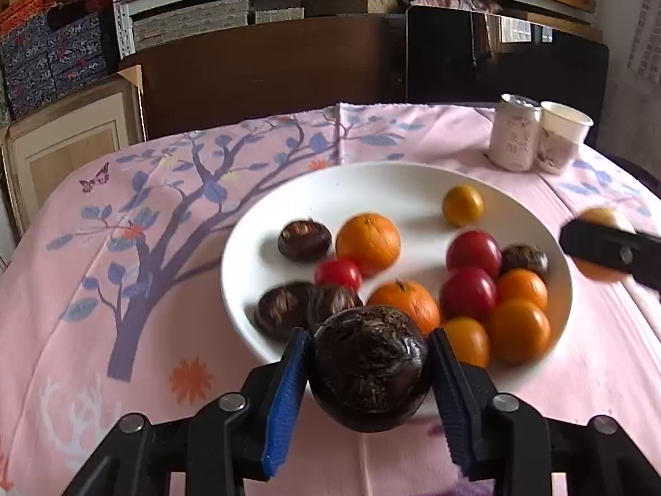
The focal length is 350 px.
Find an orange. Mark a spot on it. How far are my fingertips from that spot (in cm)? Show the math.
Where the fingertips would meet: at (366, 342), depth ≈ 13.1 cm
Orange: at (367, 239), depth ≈ 23.5 cm
Ahead = object depth - fingertip depth = 23.5 - 13.1 = 10.4 cm
Right of the fingertips ≈ 0.0 cm
Down from the fingertips ≈ -4.4 cm
Straight-line distance = sqrt(ahead^2 + right^2 + down^2) = sqrt(10.4^2 + 0.0^2 + (-4.4)^2) = 11.3 cm
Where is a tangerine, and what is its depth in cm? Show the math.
Location: (410, 297)
Edges: (379, 286), (440, 319)
Apparent size = sqrt((440 - 379)^2 + (319 - 286)^2) = 69 px
Actual size ≈ 4.0 cm
Depth = focal length * actual size / apparent size = 350 * 4.0 / 69 = 20.3 cm
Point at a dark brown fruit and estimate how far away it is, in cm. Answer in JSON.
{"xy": [370, 380], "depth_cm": 9.7}
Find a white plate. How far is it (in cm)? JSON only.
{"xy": [407, 193], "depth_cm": 33.3}
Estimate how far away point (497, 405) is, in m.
0.074
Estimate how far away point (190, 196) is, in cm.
34.7
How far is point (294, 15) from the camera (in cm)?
91.3
